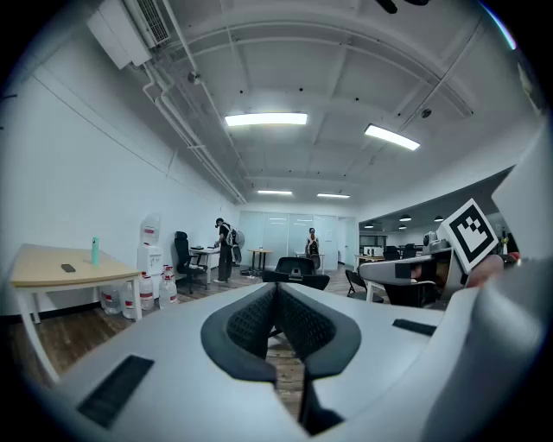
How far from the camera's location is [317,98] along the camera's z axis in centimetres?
209.4

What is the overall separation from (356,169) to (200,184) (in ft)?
18.523

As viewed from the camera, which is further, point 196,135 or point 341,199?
point 341,199

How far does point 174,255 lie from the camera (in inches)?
101.19

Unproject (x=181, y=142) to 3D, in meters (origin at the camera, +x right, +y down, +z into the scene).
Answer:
(-2.237, -1.841, 2.485)

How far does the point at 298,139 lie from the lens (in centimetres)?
347.4

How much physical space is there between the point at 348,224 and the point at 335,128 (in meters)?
4.936

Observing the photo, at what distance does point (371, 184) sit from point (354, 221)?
201.3 centimetres

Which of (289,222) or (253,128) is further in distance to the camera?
(289,222)

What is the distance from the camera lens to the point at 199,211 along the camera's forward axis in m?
3.557

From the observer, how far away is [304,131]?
10.322ft

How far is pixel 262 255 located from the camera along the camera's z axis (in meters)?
5.675

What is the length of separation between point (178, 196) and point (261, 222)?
4.024 meters

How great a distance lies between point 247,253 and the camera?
589.7cm

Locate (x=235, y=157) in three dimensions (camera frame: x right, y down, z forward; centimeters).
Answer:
(-144.7, -221.2, 437.4)

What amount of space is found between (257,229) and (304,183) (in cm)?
308.5

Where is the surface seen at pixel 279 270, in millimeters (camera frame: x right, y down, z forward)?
(34, 469, 1144)

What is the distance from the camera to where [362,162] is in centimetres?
409.0

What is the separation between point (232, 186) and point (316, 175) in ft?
11.619

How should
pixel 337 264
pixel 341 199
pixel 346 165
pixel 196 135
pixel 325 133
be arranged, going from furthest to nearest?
1. pixel 341 199
2. pixel 337 264
3. pixel 346 165
4. pixel 325 133
5. pixel 196 135

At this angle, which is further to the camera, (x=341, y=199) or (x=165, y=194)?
(x=341, y=199)

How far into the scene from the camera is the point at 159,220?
1.852 meters

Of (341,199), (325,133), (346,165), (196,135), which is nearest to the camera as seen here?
(196,135)
